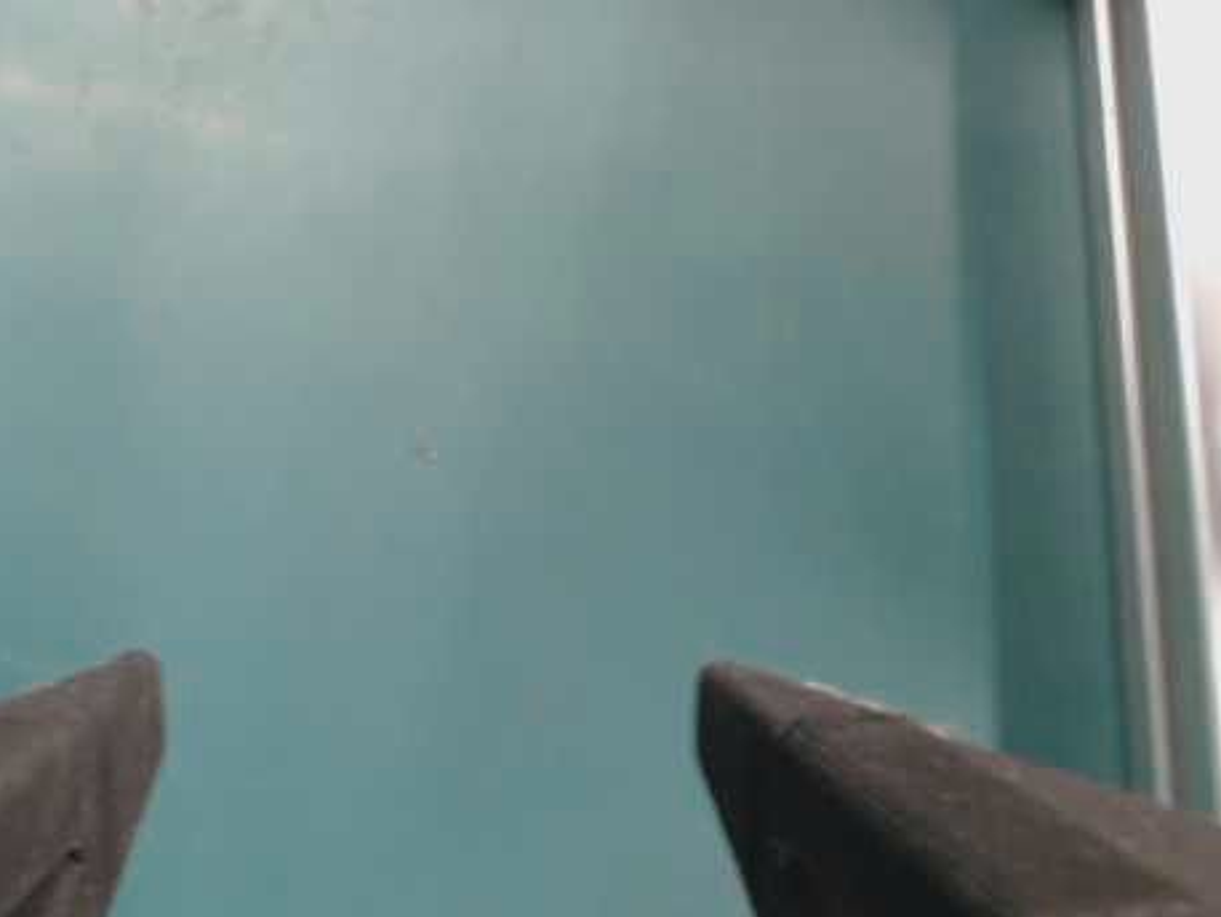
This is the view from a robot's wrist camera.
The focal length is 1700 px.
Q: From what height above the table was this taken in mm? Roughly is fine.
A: 255 mm
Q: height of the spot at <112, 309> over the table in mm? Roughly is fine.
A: 0 mm
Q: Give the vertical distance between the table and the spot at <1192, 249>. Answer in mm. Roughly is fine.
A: 18 mm
